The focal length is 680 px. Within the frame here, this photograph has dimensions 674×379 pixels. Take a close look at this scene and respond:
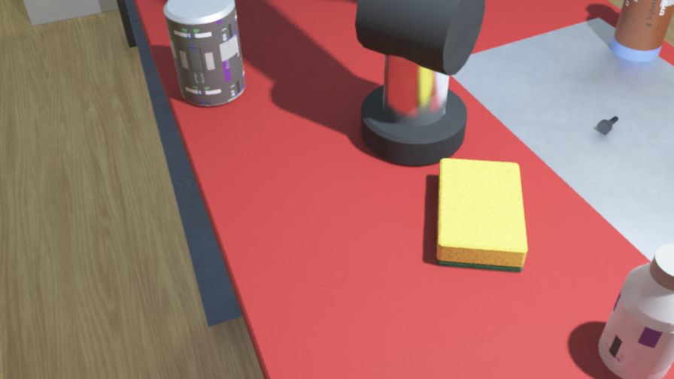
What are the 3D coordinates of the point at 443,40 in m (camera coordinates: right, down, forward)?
(0.090, -0.127, 0.575)

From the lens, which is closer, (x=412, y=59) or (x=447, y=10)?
(x=447, y=10)

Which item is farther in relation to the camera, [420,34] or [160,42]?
[160,42]

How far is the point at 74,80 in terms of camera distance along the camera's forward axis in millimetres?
2300

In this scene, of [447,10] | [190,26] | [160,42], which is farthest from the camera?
[160,42]

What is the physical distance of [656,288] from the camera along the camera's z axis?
17.63 inches

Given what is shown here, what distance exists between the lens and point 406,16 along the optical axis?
1.923 ft

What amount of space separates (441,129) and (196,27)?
0.267 meters

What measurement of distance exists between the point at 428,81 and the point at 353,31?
0.879 ft

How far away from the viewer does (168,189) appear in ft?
6.221

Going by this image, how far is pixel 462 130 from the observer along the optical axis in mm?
677

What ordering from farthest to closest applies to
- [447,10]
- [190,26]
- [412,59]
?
1. [190,26]
2. [412,59]
3. [447,10]

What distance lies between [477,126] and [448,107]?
51 millimetres

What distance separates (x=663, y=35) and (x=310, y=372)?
583 mm

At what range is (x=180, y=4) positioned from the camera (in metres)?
0.705

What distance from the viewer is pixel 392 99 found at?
0.662m

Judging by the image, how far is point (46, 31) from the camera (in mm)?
2547

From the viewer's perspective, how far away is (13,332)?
1554 millimetres

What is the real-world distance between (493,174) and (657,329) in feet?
0.703

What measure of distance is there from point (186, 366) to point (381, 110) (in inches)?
39.02

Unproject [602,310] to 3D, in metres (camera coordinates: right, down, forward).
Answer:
(0.214, 0.098, 0.546)

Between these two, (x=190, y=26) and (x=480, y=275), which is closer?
(x=480, y=275)

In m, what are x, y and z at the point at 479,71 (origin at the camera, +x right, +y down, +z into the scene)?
(0.168, -0.140, 0.800)
